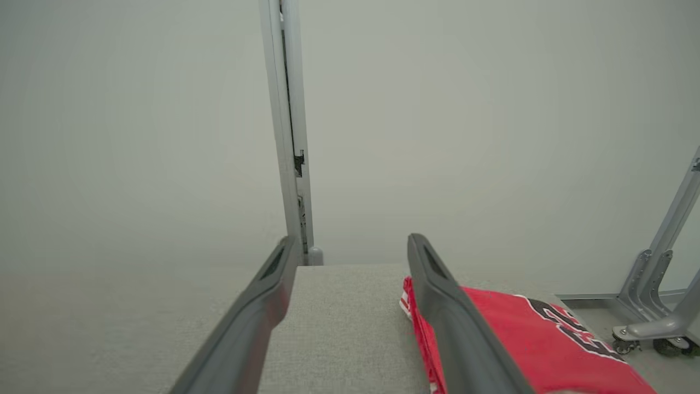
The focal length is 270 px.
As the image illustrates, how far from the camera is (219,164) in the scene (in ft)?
2.04

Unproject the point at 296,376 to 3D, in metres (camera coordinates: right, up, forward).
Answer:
(-0.050, -0.170, 0.251)

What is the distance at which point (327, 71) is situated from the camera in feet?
1.84

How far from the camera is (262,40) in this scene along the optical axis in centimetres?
53.3

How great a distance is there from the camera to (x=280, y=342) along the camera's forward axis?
28.6 cm

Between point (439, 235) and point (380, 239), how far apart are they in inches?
6.14

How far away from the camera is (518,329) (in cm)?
27.9

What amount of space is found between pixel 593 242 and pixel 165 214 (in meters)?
1.13

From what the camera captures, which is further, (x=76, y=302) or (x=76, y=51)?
(x=76, y=51)

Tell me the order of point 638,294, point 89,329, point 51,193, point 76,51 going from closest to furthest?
point 89,329
point 76,51
point 51,193
point 638,294

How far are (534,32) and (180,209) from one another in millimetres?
882

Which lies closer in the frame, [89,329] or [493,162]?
[89,329]

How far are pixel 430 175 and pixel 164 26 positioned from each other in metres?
0.64

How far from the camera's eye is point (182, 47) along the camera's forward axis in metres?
0.53

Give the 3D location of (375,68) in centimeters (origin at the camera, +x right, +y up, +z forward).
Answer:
(5.4, 26.5, 56.0)

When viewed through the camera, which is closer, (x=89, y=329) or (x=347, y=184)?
(x=89, y=329)

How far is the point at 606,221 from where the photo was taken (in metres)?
0.70

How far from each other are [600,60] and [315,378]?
78.9 centimetres

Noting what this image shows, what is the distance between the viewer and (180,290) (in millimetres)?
376

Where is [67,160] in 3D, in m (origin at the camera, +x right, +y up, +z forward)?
(-0.659, 0.082, 0.603)

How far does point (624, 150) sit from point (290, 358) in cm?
84.9

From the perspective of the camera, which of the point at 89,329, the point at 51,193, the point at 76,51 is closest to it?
the point at 89,329

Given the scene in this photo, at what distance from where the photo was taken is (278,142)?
0.61m
